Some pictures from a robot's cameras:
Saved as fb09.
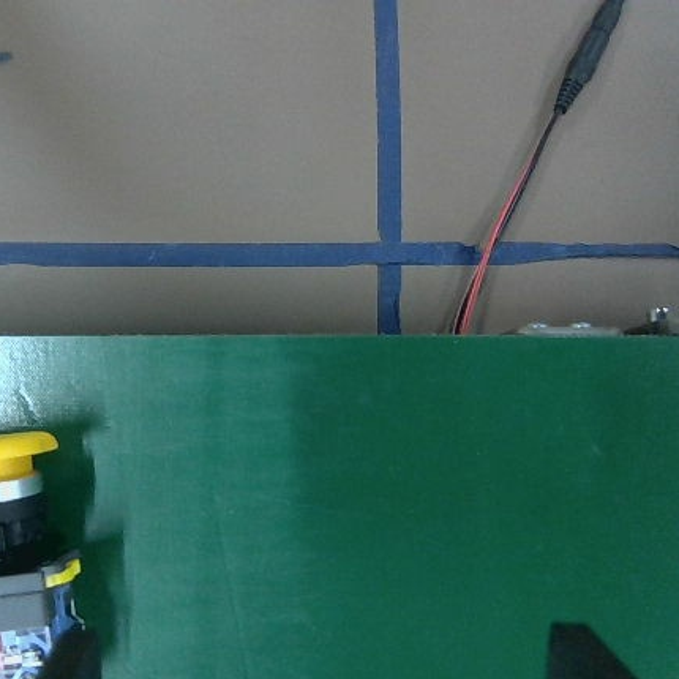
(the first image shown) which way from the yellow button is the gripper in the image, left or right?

Right.

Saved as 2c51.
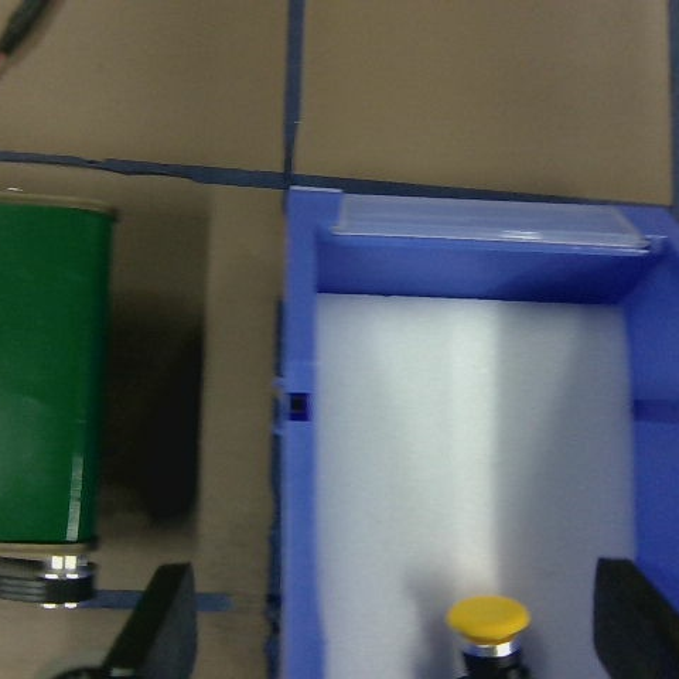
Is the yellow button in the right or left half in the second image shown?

Right.

